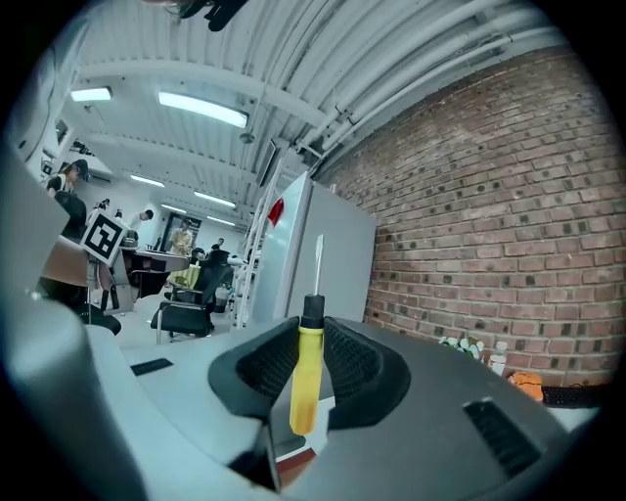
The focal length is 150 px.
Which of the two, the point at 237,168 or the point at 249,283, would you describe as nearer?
the point at 249,283

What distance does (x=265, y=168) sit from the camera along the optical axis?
2142mm

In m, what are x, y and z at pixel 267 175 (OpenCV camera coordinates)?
(-0.785, -1.252, 2.349)

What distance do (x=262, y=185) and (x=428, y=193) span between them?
106.68 inches

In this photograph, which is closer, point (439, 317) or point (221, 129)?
point (439, 317)

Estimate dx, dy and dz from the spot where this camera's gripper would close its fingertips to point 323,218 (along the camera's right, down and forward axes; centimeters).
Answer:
(5.4, -18.6, 55.4)

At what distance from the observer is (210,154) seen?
2.237m

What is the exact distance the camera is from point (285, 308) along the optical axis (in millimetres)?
538

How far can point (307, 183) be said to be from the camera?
620 millimetres

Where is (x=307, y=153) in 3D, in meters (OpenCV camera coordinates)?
(-0.068, -1.209, 1.694)

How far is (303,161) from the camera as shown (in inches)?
72.98

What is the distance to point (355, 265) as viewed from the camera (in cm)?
76.1

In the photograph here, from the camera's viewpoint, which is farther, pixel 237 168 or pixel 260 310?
pixel 237 168

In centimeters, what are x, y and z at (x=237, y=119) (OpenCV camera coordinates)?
(-80.6, -136.5, 117.5)

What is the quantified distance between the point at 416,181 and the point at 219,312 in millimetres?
3254

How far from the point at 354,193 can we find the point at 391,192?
0.402 m

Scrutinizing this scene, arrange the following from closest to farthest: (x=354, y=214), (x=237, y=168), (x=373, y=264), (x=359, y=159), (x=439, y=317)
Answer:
(x=439, y=317) → (x=354, y=214) → (x=373, y=264) → (x=359, y=159) → (x=237, y=168)

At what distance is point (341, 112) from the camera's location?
1.017 meters

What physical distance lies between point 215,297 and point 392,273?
2020 mm

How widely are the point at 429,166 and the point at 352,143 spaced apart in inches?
42.57

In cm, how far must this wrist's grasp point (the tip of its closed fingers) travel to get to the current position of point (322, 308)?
1.6

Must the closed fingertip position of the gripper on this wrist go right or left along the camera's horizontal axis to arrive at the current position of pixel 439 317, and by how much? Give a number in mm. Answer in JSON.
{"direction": "right", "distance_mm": 564}

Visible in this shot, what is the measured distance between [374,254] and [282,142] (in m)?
1.863

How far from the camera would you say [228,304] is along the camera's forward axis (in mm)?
2499

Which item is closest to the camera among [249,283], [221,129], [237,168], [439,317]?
[439,317]

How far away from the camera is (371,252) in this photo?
84.1 cm

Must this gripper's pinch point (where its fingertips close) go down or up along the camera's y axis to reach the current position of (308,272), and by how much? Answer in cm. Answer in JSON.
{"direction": "down", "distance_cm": 4.9}
